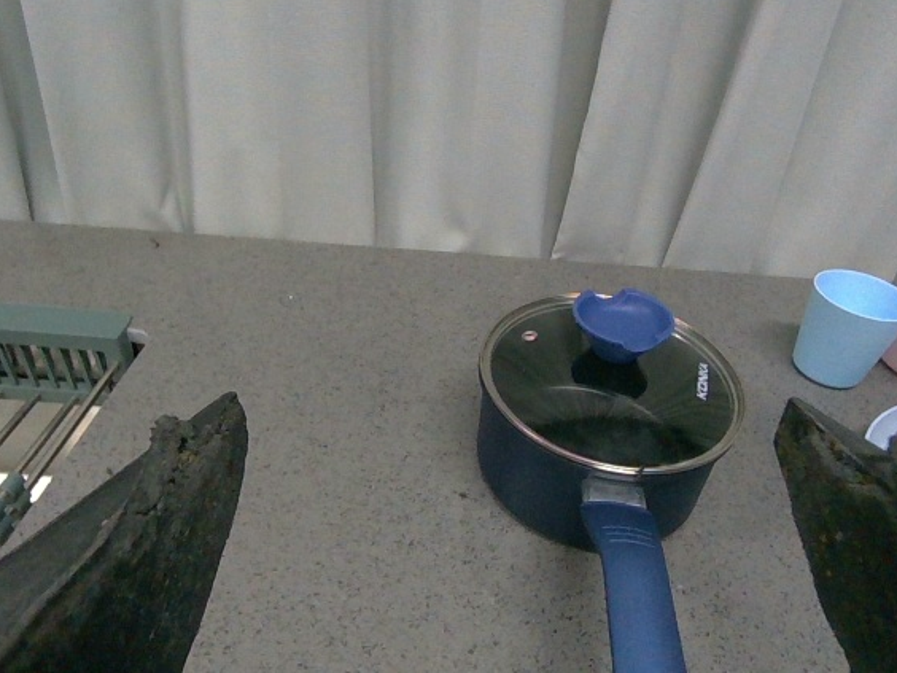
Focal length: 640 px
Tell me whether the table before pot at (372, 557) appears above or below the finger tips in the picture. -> Below
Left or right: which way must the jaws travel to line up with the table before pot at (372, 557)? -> Left
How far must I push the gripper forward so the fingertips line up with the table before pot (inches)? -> Approx. 6.9 inches
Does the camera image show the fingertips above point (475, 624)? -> Yes
